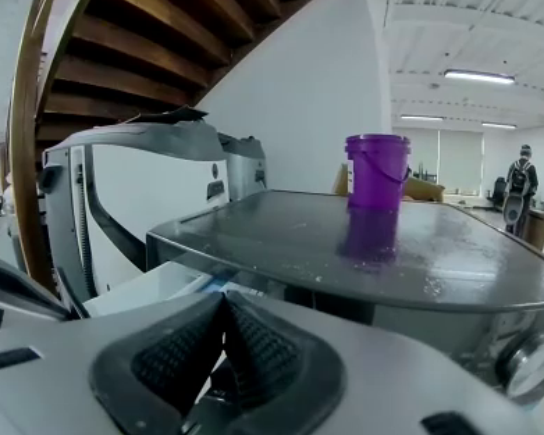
**Locate a purple bucket and estimate the distance from the camera (millimeters).**
column 376, row 173, 484 mm

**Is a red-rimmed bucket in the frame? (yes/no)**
no

**Is the point at column 386, row 255 more in the foreground than the point at column 249, row 42? (yes/no)**
yes

